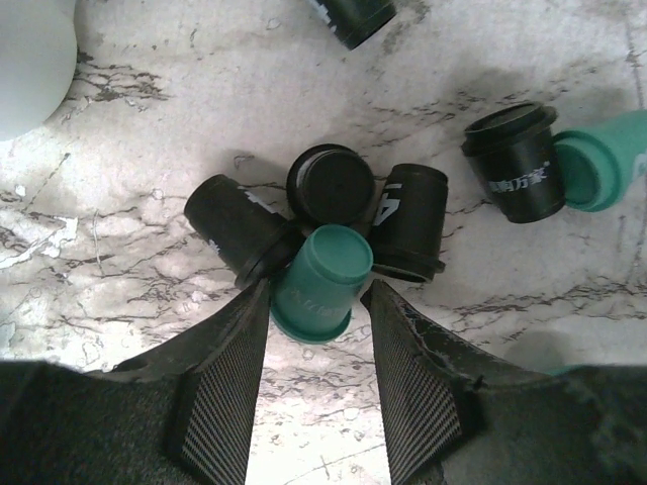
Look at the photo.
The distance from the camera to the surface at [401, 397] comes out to 9 cm.
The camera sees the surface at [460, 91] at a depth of 18 cm.
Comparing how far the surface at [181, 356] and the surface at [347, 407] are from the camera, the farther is the surface at [347, 407].
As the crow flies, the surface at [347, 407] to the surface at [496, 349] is 8 cm.
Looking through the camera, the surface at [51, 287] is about 18 cm away.
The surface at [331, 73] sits 17 cm from the camera.
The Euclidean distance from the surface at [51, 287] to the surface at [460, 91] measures 20 cm.
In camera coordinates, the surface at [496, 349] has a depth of 19 cm.
